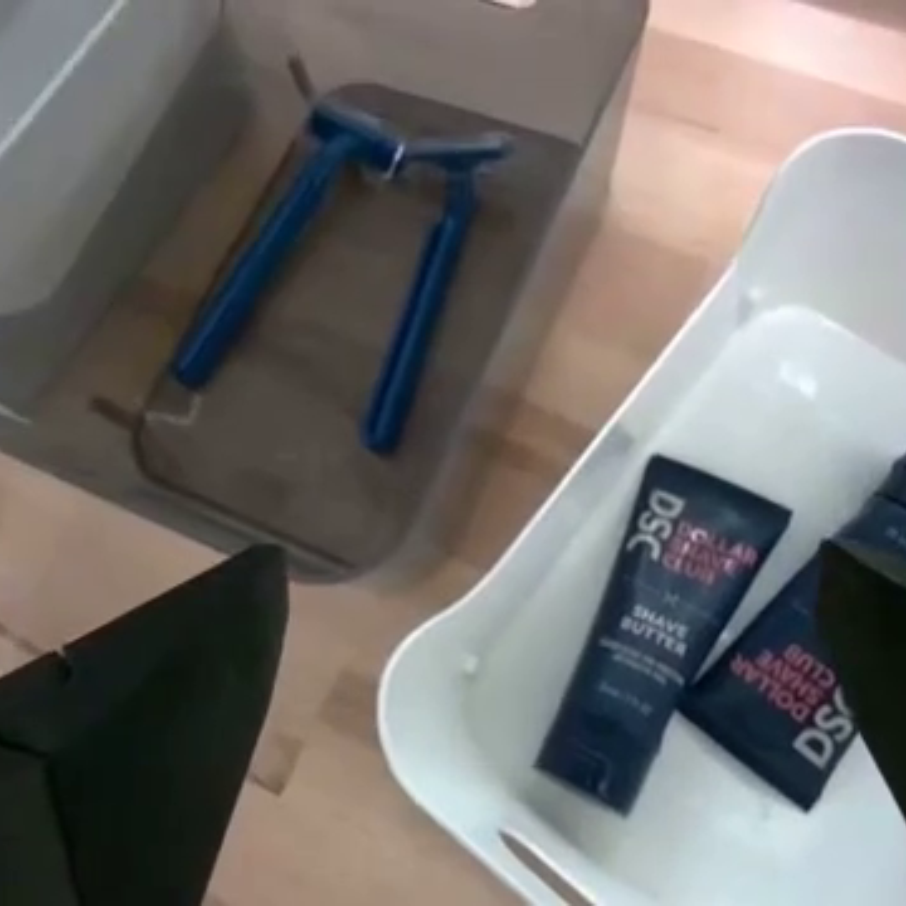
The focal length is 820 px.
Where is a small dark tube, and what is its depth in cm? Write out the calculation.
Position in the image: (705, 529)
Edge pixels: (580, 791), (724, 480)
Size in pixels = √((724 − 580)² + (791 − 480)²) = 343 px
Actual size ≈ 10.1 cm
Depth = focal length × actual size / size in pixels = 820 × 10.1 / 343 = 24.1 cm
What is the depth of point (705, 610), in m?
0.233
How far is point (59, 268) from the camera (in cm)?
27.2
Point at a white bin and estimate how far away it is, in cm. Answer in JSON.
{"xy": [851, 353], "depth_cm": 26.5}
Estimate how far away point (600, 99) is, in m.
0.275
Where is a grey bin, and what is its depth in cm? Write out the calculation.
Position in the image: (235, 461)
Edge pixels: (144, 146), (548, 329)
Size in pixels = √((548 − 144)² + (329 − 146)²) = 444 px
Actual size ≈ 15.3 cm
Depth = focal length × actual size / size in pixels = 820 × 15.3 / 444 = 28.3 cm
